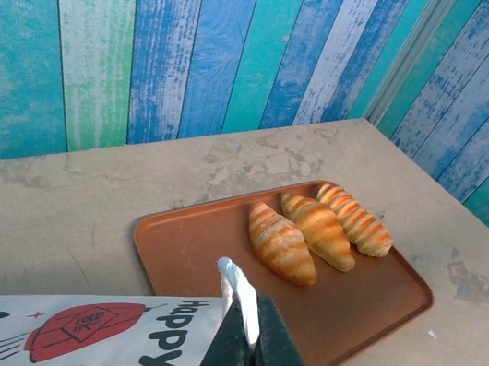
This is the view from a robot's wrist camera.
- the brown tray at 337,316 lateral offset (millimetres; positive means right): 111
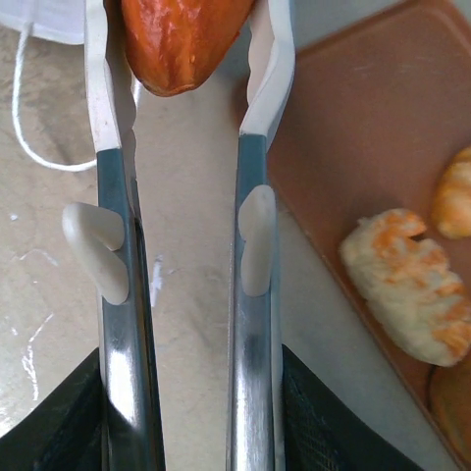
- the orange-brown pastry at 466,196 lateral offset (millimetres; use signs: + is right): 215
